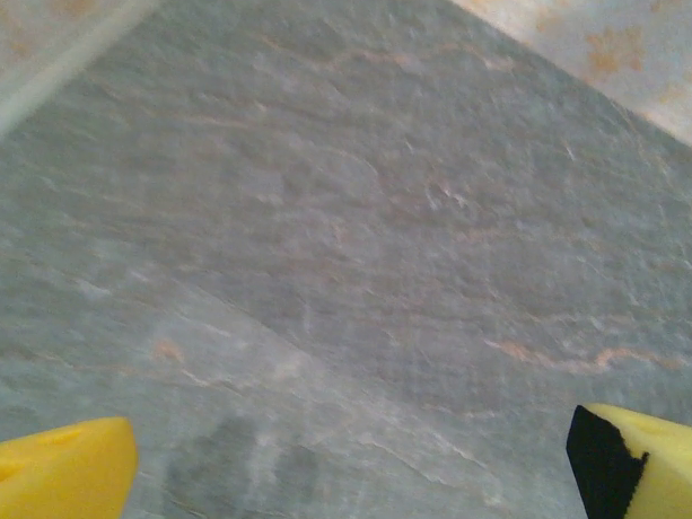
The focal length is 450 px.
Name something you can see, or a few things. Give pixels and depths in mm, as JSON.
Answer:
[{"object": "patterned wall", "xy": [621, 49], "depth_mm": 421}, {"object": "grey table", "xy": [361, 252], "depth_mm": 321}]

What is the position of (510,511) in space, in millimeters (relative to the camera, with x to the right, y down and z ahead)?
(105, 160, 278)

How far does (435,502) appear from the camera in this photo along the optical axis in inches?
10.61

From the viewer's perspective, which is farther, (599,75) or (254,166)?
(599,75)

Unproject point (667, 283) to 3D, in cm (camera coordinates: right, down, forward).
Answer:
(27.8, 2.1, 38.1)

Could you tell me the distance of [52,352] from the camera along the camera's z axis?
0.251 m

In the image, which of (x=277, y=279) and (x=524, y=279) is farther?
(x=524, y=279)

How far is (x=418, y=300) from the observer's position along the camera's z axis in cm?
31.8

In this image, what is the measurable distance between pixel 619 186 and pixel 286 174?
1.015 ft

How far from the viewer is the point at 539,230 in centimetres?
36.8

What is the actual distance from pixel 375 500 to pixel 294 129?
0.266 meters

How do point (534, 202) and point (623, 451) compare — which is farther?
point (534, 202)

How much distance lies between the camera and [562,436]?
12.03 inches

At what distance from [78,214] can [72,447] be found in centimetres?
25.0

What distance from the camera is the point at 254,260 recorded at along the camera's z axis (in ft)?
0.985

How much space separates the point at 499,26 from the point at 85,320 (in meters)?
0.457

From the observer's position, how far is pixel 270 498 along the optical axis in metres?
0.249

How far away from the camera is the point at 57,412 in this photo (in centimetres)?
24.0
